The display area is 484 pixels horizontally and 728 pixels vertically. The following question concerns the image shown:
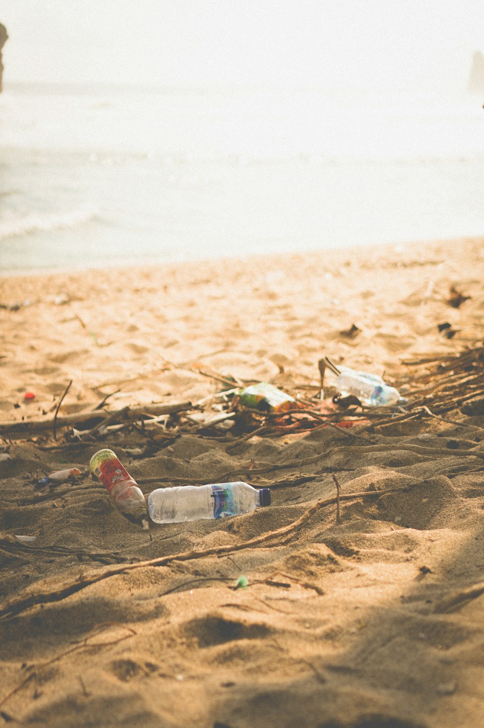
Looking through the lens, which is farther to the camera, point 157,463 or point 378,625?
point 157,463

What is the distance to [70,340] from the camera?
202 inches

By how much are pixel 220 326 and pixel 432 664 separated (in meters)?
4.40

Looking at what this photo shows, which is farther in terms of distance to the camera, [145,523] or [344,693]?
[145,523]

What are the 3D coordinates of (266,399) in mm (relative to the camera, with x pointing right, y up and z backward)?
(140, -199, -3238)

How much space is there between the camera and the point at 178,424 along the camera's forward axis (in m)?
3.26

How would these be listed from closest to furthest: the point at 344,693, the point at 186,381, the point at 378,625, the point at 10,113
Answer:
the point at 344,693 < the point at 378,625 < the point at 186,381 < the point at 10,113

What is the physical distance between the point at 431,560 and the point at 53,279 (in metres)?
7.08

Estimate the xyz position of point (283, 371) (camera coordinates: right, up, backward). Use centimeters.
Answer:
(29, -5, -400)

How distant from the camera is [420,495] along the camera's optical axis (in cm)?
206

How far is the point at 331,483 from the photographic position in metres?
2.29

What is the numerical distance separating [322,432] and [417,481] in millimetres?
821

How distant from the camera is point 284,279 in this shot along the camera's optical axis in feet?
24.1

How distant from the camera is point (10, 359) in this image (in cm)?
460

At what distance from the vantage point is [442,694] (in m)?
1.09

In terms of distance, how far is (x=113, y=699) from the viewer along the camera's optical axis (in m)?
1.17

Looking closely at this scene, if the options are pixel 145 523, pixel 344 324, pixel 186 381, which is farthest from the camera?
pixel 344 324

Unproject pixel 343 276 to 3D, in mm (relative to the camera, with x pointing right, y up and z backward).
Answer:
(1292, 1114, -7332)

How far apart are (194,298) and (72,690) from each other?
5530mm

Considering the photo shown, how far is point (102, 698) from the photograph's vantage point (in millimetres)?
1177

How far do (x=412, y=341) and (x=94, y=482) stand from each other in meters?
2.88

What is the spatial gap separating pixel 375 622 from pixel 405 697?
0.82 feet
